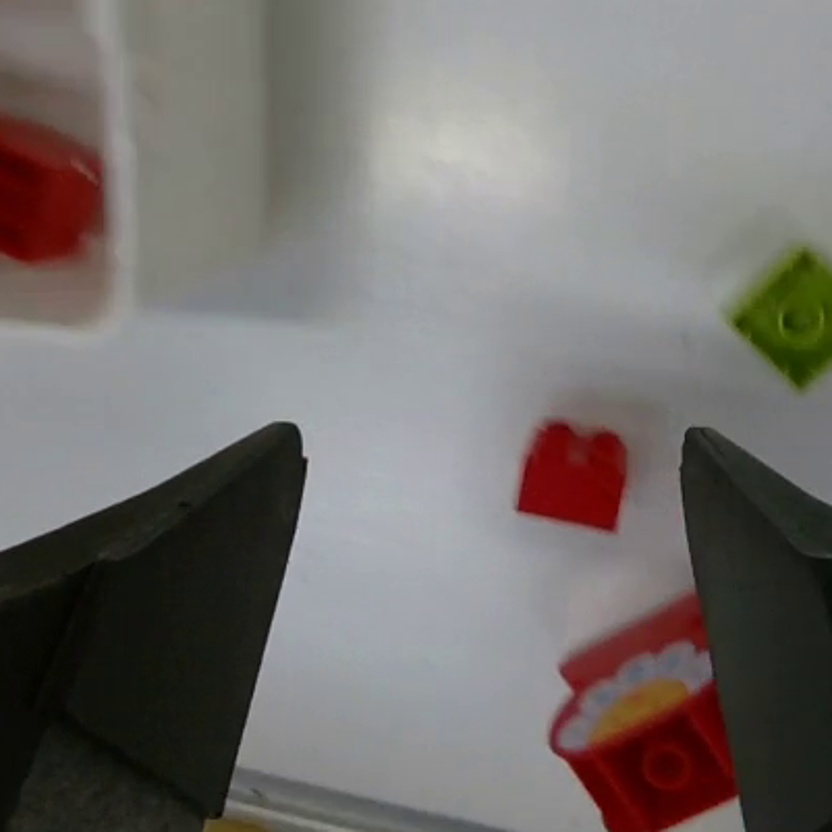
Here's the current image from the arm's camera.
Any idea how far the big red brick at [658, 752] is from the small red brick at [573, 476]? About 3.1 inches
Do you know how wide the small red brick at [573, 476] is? About 1.2 inches
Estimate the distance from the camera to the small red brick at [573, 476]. About 9.6 inches
